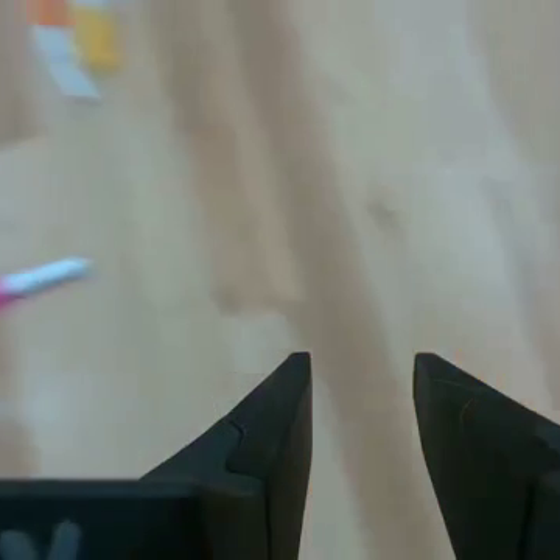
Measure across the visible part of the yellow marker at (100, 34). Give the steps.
Real span ≈ 2.5 cm
Edges: (75, 38), (115, 32)
Span in pixels = √((115 − 75)² + (38 − 32)²) = 40 px
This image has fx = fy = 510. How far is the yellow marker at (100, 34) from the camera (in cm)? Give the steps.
Distance = focal length × real span / span in pixels = 510 × 2.5 / 40 = 31.9 cm
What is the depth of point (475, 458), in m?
0.075
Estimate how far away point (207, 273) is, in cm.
28.6
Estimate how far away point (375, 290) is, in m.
0.267
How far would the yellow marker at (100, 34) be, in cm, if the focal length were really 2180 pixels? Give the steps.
Distance = focal length × real span / span in pixels = 2180 × 2.5 / 40 = 136.2 cm
